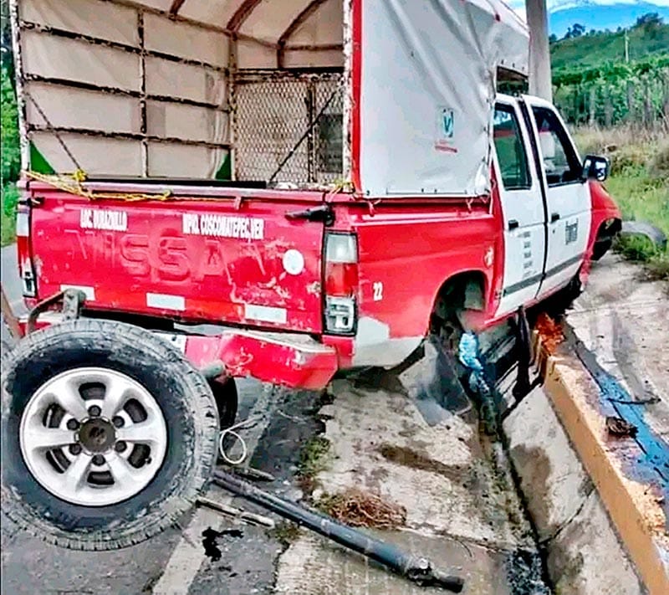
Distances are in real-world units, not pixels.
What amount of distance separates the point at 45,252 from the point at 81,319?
1266 millimetres

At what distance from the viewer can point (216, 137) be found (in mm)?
7516

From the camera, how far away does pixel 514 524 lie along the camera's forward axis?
4270mm

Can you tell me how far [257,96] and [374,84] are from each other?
445cm

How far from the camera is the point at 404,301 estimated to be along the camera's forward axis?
12.8 ft

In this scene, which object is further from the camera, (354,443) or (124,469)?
(354,443)

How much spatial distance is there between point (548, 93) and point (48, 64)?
3368mm

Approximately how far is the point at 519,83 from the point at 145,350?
3.68 meters

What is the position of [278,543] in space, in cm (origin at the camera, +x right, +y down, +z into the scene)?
(-25, 111, 371)

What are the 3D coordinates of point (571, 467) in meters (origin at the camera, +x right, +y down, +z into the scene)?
(1.21, 0.87, 4.21)

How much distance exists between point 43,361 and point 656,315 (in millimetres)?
3152

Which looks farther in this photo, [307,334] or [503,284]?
[503,284]

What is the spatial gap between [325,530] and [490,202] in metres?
2.26

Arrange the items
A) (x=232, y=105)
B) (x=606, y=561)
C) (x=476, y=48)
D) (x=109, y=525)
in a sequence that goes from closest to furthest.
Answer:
1. (x=109, y=525)
2. (x=606, y=561)
3. (x=476, y=48)
4. (x=232, y=105)

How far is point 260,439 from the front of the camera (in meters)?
4.96

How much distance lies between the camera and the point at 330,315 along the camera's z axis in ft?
11.9

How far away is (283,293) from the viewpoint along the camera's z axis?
369cm

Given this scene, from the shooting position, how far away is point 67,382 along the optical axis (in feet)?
9.77

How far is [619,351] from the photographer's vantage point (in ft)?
16.0

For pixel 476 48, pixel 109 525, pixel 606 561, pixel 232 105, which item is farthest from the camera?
pixel 232 105

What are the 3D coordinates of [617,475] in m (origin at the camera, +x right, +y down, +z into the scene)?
(1.20, 0.75, 3.48)

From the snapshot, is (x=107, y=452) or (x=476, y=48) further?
(x=476, y=48)

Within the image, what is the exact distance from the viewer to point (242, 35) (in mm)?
7590
